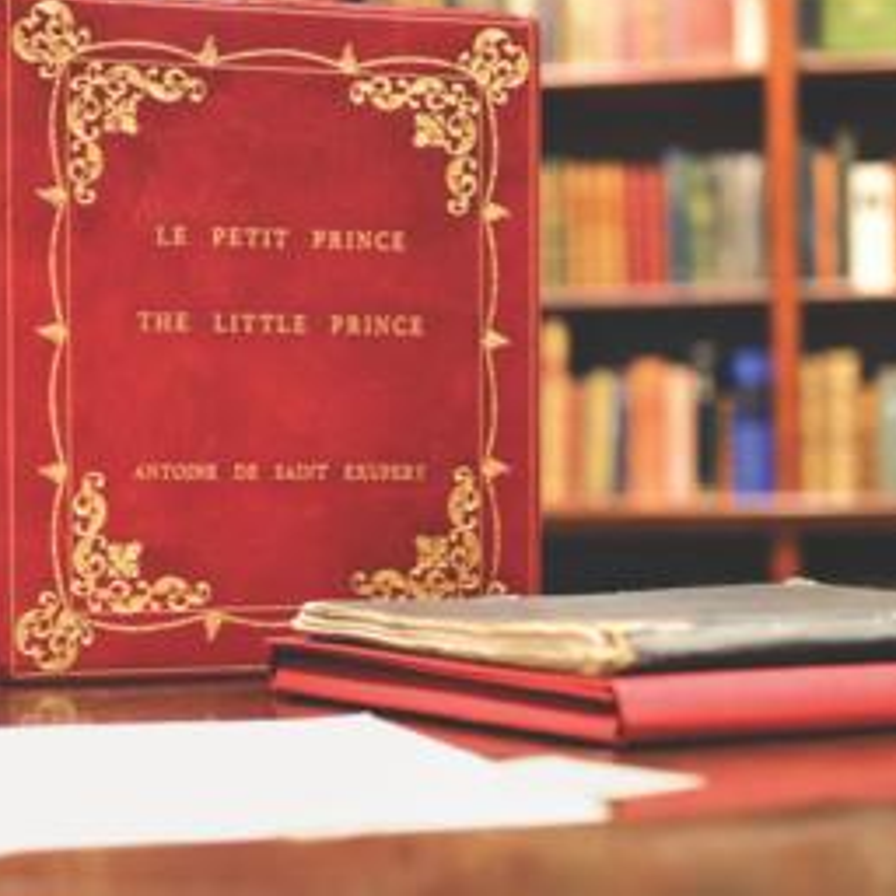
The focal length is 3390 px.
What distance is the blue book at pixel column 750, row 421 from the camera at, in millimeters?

4810

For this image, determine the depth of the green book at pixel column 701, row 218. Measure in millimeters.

4849

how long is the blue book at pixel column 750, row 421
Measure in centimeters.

20.4

